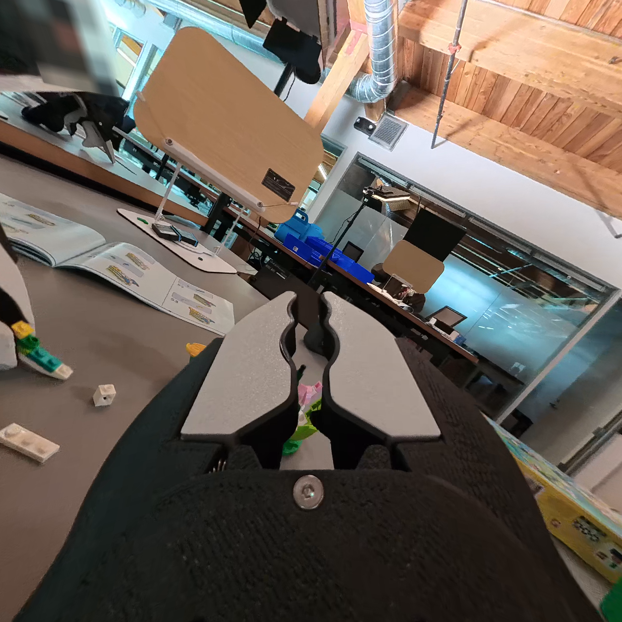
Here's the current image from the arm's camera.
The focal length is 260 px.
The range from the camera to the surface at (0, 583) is 0.09 m.
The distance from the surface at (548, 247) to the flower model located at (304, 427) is 4.34 m.
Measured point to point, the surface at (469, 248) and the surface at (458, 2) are 2.43 m apart.
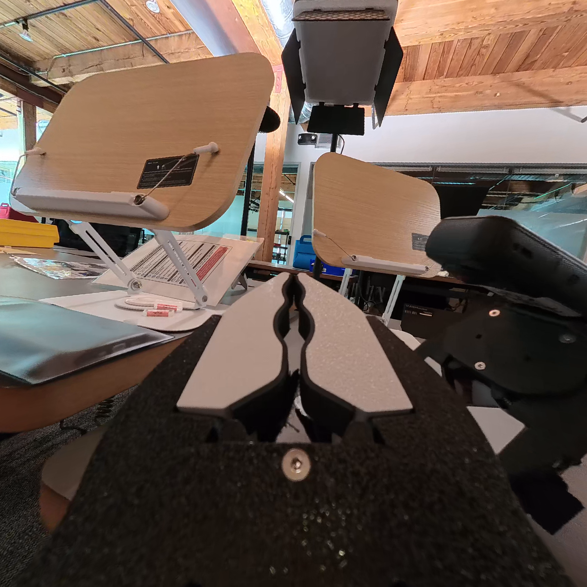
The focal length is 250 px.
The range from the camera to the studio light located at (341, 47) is 0.56 m.
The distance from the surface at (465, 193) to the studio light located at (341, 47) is 1.32 m.
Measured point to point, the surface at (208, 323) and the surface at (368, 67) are 0.78 m apart.
